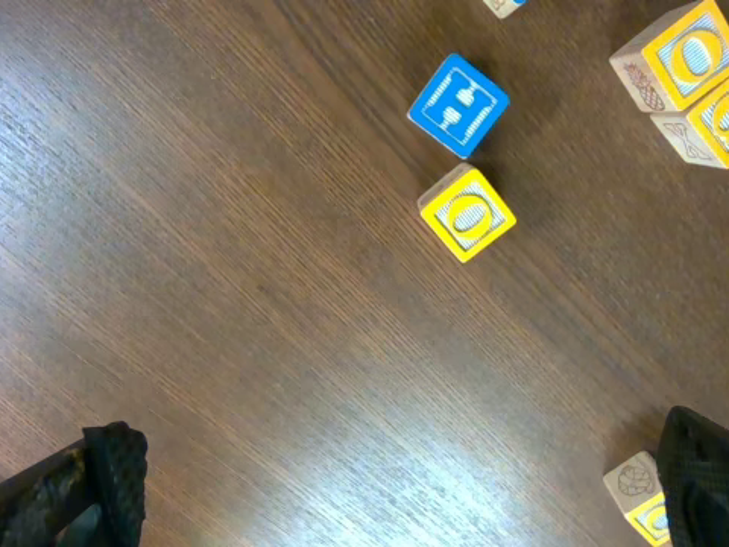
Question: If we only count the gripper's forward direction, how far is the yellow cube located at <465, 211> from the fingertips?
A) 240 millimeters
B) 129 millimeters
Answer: B)

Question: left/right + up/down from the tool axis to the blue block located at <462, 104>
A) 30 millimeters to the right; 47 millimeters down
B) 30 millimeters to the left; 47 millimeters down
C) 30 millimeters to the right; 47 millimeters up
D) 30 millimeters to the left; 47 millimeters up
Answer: C)

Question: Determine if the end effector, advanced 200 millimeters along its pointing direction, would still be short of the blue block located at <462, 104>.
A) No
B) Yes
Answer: A)

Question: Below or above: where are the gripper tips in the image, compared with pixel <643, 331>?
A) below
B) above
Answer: A)

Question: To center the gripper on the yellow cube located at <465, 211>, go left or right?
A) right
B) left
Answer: A)

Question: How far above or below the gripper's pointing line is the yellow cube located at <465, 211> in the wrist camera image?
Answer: 4 millimeters up

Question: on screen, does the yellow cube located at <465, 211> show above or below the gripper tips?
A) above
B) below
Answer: A)

